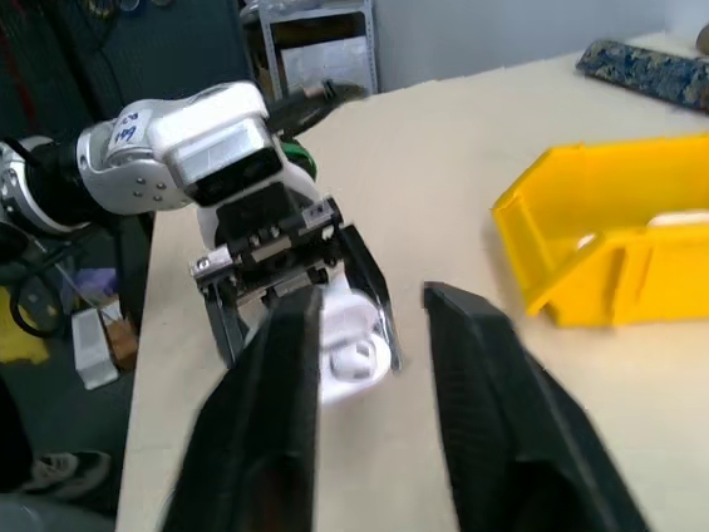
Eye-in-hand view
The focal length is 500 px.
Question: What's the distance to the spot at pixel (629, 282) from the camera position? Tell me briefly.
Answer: Relative to the camera, the spot at pixel (629, 282) sits at a depth of 29.5 cm.

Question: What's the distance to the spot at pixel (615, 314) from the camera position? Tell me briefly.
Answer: Relative to the camera, the spot at pixel (615, 314) sits at a depth of 31.0 cm.

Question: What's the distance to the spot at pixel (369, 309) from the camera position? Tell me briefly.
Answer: Relative to the camera, the spot at pixel (369, 309) sits at a depth of 21.3 cm.

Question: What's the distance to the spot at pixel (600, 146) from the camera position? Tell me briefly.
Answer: Relative to the camera, the spot at pixel (600, 146) sits at a depth of 35.8 cm.

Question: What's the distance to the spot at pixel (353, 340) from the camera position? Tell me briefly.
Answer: Relative to the camera, the spot at pixel (353, 340) sits at a depth of 21.7 cm.

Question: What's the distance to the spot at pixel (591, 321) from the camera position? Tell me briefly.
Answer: Relative to the camera, the spot at pixel (591, 321) sits at a depth of 31.8 cm.

